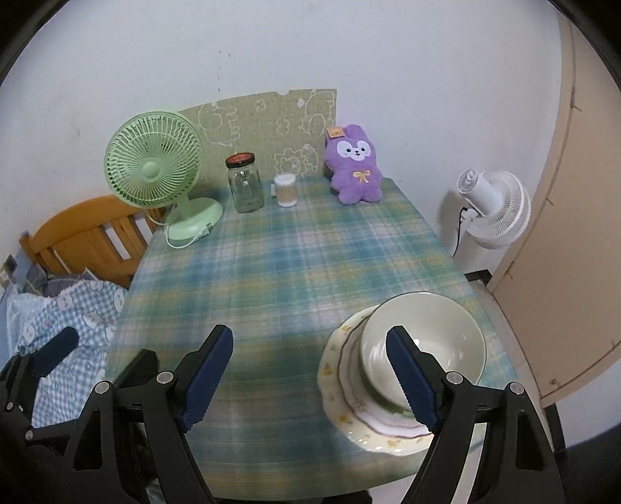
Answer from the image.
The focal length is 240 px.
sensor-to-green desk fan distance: 355 millimetres
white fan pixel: (493, 205)
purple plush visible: True
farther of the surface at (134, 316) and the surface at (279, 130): The surface at (279, 130)
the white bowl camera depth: 234 millimetres
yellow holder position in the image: No yellow holder visible
